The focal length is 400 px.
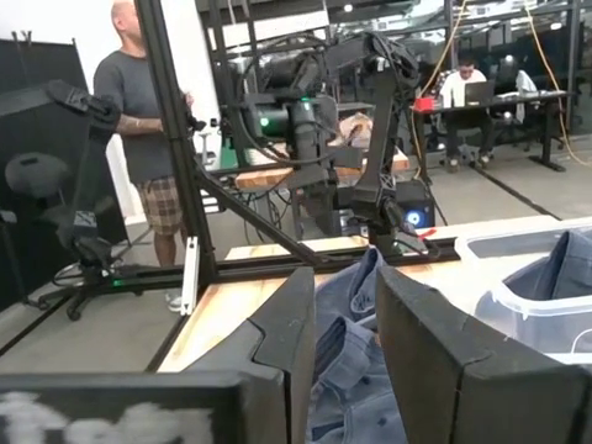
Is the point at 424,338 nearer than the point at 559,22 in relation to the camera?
Yes

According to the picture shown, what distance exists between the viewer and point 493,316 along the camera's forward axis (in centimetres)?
40.8

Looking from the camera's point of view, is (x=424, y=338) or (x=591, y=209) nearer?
(x=424, y=338)

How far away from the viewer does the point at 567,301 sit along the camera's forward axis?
0.36 m

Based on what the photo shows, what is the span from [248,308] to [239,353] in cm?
68.5

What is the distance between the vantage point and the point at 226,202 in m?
0.80

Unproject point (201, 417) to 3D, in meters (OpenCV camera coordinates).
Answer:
(-0.008, 0.016, 0.034)

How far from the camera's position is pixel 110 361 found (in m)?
2.11

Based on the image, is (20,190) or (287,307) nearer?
(287,307)

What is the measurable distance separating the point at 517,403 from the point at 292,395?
0.03m

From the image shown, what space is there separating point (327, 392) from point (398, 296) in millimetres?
409

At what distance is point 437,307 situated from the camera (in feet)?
0.26

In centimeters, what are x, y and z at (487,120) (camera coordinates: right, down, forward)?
(229.9, -122.1, 470.4)

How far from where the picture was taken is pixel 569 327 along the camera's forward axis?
359mm

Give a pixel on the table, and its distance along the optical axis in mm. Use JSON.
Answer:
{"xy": [217, 318], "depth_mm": 713}

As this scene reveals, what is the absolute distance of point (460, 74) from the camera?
4443mm

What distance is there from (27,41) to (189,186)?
10.257 ft

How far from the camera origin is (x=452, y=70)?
447.8cm
